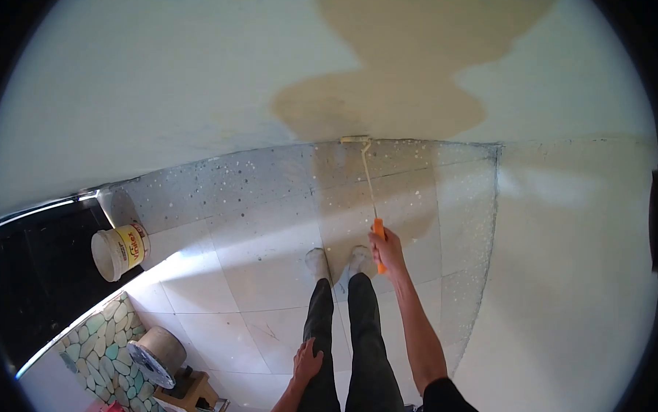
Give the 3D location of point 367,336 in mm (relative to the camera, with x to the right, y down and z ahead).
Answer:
(129, 424, 643)

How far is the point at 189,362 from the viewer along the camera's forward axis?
1.262 meters

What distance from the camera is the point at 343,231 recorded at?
1068 mm

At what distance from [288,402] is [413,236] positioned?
93.0 cm

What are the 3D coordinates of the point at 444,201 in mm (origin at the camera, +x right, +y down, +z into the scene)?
(593, -30, 1050)

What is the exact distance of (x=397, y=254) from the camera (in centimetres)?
50.6

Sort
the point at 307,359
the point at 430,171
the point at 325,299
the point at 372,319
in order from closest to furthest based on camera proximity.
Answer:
1. the point at 307,359
2. the point at 372,319
3. the point at 325,299
4. the point at 430,171

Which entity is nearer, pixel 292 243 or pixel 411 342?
pixel 411 342

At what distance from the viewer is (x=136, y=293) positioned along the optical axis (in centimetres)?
118.8

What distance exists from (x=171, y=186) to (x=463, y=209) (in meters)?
1.659

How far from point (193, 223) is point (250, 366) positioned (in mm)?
1071

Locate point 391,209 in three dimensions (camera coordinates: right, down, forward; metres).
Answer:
(0.300, 0.014, 1.059)

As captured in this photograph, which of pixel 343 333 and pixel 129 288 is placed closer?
pixel 343 333

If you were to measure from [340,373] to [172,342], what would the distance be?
4.655 ft

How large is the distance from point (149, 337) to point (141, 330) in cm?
25.1

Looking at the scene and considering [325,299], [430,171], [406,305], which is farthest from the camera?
[430,171]

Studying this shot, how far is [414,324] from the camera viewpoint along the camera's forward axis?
406 millimetres

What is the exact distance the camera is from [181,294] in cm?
117.4

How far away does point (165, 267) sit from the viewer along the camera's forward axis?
3.827ft

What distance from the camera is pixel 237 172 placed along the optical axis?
105.0 cm

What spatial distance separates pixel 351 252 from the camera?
1.078 m

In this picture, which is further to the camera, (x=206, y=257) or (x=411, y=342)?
(x=206, y=257)

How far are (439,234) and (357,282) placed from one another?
0.501 m
